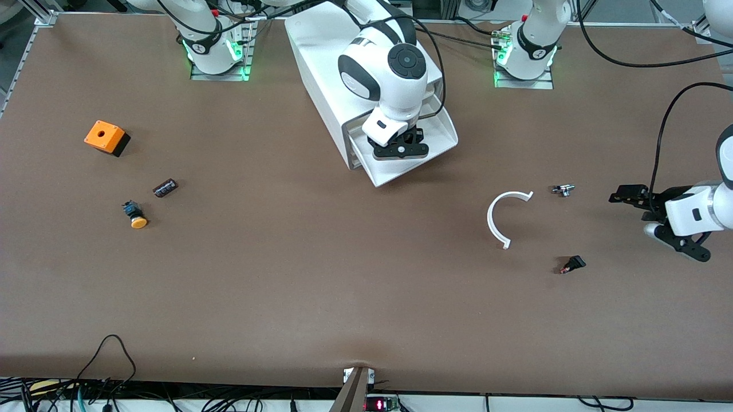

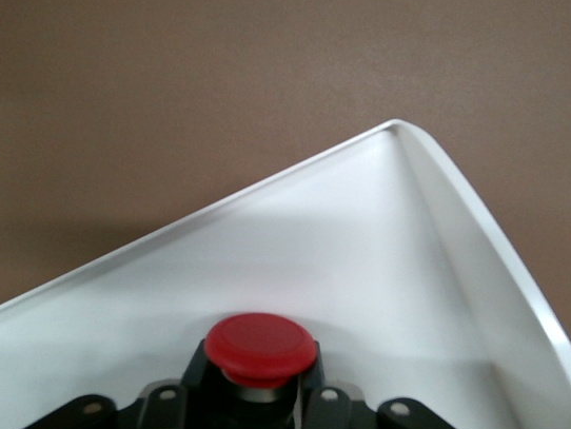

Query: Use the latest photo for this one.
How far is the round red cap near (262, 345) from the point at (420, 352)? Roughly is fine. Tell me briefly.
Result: About 7 centimetres.
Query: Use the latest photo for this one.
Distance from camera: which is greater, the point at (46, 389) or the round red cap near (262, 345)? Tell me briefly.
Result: The point at (46, 389), I'd say.
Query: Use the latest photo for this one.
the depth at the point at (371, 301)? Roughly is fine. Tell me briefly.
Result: Approximately 16 centimetres.
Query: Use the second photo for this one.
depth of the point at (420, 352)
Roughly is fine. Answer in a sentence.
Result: The camera is 16 centimetres from the point at (420, 352).
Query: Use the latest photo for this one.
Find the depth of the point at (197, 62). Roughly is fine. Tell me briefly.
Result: 29 centimetres, roughly.
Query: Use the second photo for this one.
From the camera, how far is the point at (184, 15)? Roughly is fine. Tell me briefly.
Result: Roughly 29 centimetres.
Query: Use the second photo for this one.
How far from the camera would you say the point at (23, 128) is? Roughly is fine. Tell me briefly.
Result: Looks like 30 centimetres.
